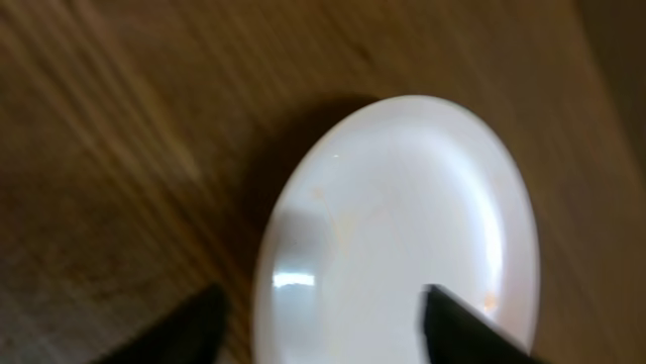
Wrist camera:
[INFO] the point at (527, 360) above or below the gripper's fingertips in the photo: Below.
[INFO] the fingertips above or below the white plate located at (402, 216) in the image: Below.
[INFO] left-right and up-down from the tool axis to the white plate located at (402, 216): 5 cm to the right / 3 cm down.
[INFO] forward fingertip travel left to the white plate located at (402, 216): 10 cm.
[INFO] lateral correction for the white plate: Right.
